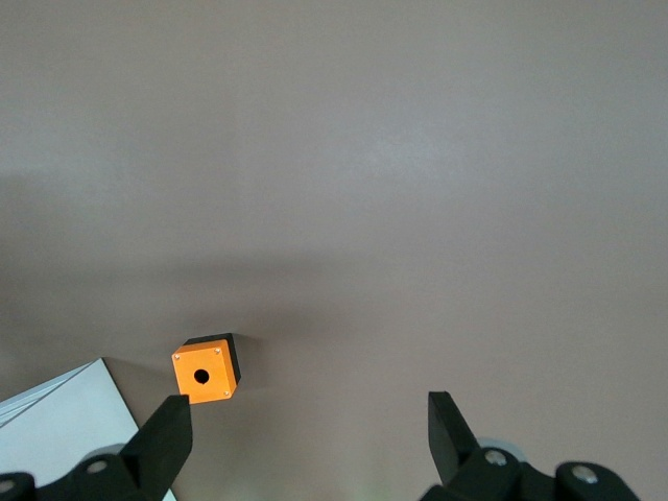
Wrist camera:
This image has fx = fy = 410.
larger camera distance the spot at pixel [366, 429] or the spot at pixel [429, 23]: The spot at pixel [366, 429]
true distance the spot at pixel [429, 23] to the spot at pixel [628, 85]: 11.8 inches
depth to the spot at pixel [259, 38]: 22.3 inches
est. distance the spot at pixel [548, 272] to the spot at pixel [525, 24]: 14.2 inches
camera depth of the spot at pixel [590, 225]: 23.7 inches
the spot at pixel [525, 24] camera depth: 22.1 inches
